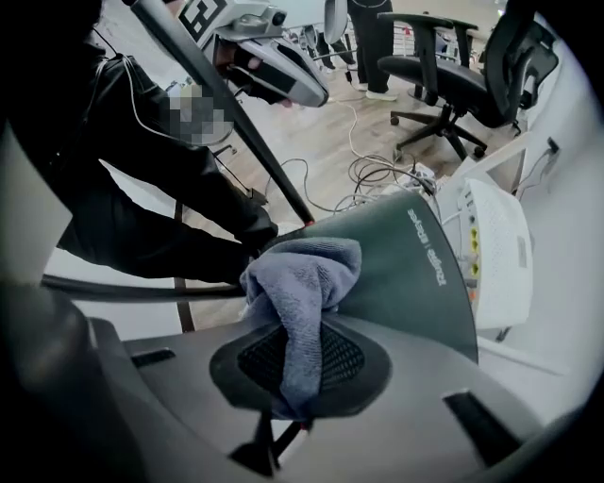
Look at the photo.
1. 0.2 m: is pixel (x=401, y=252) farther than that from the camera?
no
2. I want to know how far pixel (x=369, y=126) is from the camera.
Relative to the camera, pixel (x=369, y=126) sits at a depth of 0.754 m.
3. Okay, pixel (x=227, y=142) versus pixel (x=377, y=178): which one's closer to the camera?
Measured from the camera, the closer of pixel (x=227, y=142) and pixel (x=377, y=178) is pixel (x=377, y=178).
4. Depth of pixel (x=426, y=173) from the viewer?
The z-distance from the camera to pixel (x=426, y=173) is 0.388 m.
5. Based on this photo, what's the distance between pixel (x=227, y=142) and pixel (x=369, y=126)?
The vector from pixel (x=227, y=142) to pixel (x=369, y=126) has a length of 1.434 m.
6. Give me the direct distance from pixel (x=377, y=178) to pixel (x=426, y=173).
Going straight from pixel (x=377, y=178) to pixel (x=426, y=173) covers 0.245 m.
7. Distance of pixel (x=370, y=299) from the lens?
The range from the camera to pixel (x=370, y=299) is 0.102 m.
